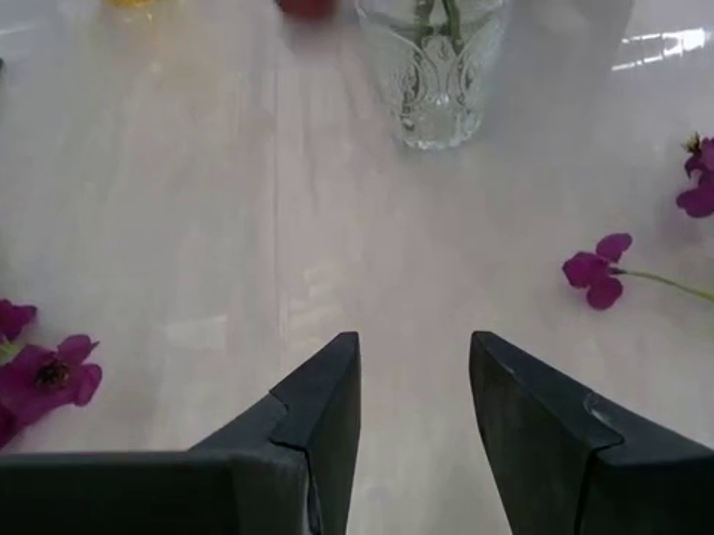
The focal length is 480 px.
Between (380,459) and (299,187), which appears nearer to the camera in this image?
(380,459)

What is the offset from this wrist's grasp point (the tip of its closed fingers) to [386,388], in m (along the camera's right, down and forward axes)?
(-0.001, 0.030, 0.091)

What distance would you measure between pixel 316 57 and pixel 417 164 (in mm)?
122

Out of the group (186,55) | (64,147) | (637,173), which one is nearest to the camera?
(637,173)

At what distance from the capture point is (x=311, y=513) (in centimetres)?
6.1

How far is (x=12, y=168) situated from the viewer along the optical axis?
0.305 meters

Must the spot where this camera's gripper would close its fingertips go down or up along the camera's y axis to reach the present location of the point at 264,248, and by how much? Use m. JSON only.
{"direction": "up", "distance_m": 0.030}

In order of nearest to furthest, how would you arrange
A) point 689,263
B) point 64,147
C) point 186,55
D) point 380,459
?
point 380,459, point 689,263, point 64,147, point 186,55

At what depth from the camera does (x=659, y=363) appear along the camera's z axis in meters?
0.189

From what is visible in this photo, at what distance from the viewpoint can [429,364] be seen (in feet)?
0.665

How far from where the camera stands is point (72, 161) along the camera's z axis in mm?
301

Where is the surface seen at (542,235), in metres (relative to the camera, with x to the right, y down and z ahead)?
(0.089, -0.015, 0.228)

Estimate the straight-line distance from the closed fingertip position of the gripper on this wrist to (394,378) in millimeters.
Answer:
96

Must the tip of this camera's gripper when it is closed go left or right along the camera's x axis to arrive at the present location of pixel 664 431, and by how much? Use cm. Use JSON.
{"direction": "right", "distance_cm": 2.7}

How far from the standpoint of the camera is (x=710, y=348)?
0.190m

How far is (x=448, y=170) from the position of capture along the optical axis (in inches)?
10.13

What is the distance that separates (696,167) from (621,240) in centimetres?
5.9

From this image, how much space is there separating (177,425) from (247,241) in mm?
95

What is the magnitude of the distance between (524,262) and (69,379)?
0.642 feet

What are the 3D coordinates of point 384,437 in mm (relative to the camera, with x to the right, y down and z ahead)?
(11, 67, 190)

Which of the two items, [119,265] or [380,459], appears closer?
[380,459]

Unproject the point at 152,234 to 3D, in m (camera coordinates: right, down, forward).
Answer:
(-0.110, -0.018, 0.262)

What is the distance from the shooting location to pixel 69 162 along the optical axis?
301mm

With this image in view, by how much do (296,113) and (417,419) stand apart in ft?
0.649

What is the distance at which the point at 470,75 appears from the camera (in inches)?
8.98

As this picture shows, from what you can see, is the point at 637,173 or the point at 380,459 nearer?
the point at 380,459

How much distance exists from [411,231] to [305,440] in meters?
0.186
